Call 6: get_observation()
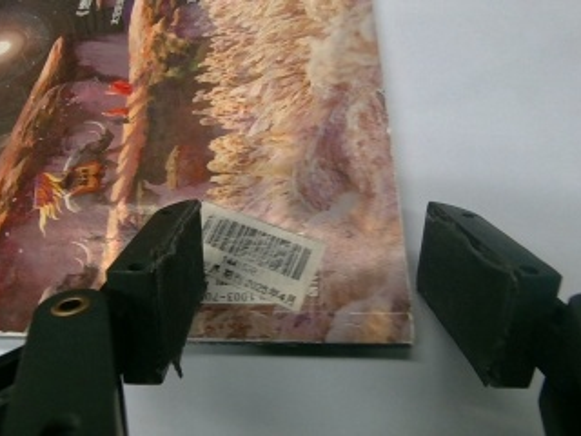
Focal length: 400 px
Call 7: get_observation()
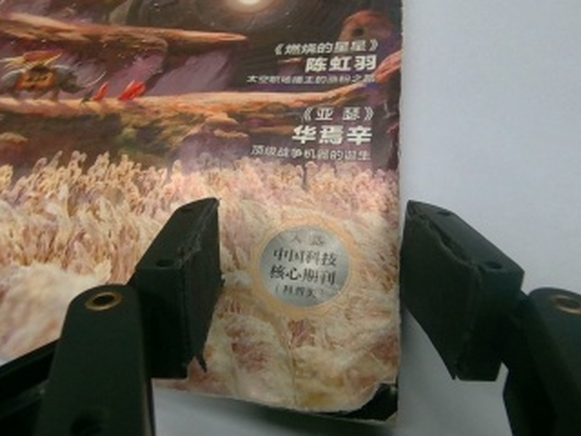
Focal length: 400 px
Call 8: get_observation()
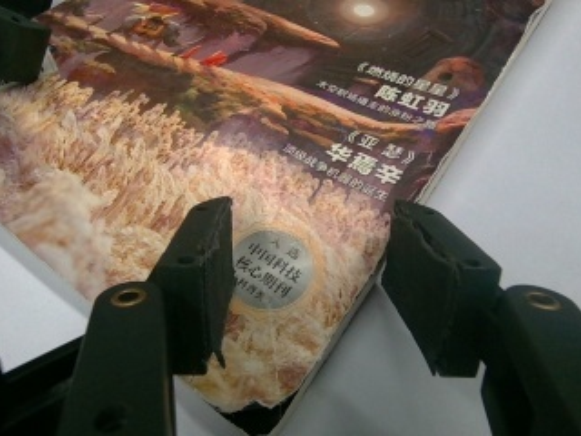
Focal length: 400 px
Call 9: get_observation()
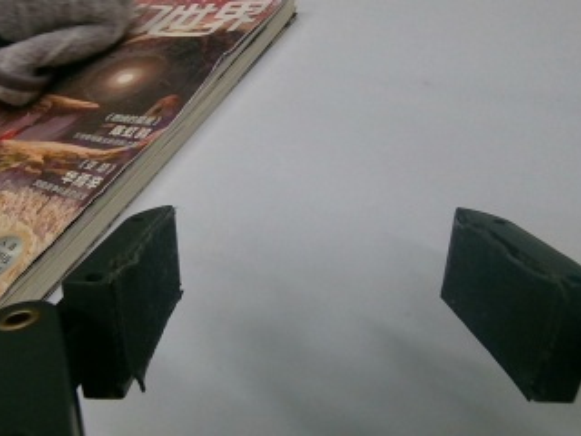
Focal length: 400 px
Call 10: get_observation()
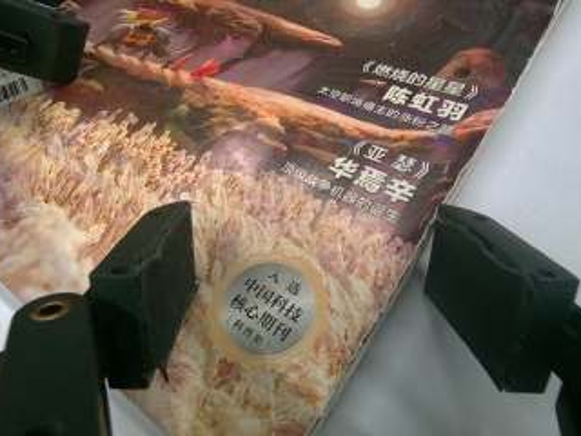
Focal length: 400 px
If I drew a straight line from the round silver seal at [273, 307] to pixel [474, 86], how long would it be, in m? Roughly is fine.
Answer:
~0.09 meters
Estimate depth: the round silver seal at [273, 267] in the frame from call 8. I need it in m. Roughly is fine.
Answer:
~0.11 meters
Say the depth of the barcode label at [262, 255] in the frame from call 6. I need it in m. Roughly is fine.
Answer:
~0.11 meters
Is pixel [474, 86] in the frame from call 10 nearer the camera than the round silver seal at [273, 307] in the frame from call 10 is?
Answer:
no
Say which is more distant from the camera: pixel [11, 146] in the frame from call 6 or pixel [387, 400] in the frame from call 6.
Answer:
pixel [11, 146] in the frame from call 6
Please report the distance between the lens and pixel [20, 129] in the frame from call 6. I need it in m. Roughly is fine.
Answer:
~0.14 meters
